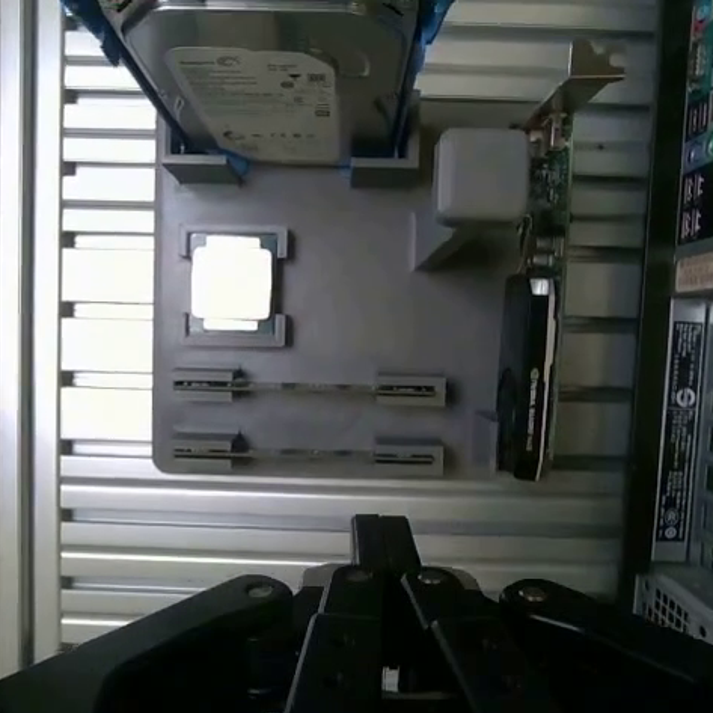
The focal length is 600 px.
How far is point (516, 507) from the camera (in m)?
0.336
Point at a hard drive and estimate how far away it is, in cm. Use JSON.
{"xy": [276, 82], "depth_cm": 22.4}
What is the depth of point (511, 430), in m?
0.269
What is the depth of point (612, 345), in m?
0.332
